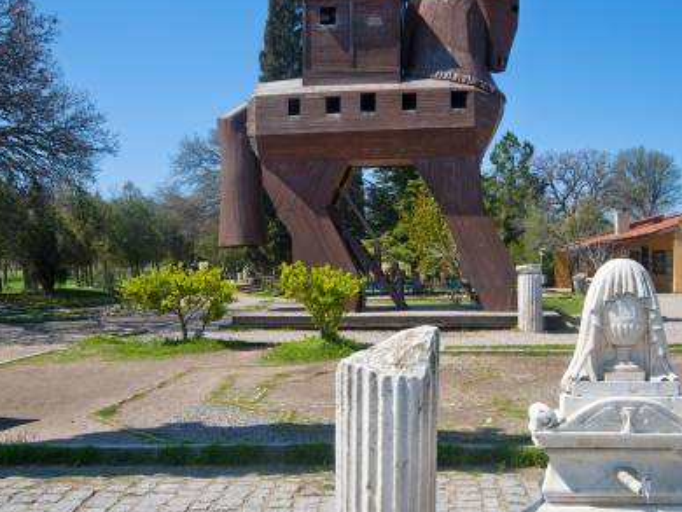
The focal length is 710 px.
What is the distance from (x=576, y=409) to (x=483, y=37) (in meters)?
15.3

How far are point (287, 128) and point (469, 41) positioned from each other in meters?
4.93

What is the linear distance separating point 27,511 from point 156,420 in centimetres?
301

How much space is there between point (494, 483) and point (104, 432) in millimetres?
4517

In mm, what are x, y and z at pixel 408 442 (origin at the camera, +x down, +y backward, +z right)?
(920, -3458, 333)

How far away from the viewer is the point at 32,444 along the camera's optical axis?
24.3 ft

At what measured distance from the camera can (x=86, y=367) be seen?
13.4m

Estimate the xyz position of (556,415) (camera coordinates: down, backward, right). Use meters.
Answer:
(0.82, -3.58, 1.11)

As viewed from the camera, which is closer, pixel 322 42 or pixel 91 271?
pixel 322 42

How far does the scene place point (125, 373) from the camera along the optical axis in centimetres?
1269

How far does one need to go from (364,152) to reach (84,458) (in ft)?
39.6

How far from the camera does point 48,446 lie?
7.30m

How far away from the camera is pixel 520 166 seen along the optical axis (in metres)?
41.9

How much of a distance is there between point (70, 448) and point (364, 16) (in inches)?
533

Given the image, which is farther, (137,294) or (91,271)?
(91,271)

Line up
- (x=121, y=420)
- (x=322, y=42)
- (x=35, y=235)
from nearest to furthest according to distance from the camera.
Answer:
1. (x=121, y=420)
2. (x=322, y=42)
3. (x=35, y=235)

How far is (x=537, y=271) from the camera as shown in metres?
16.5

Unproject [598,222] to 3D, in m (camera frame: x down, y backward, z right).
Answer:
(-1.92, -40.15, 14.88)

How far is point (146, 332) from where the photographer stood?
60.1 ft

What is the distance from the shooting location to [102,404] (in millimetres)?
9974

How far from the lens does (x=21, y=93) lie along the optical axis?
24.3 meters

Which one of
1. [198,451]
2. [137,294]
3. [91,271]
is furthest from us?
[91,271]
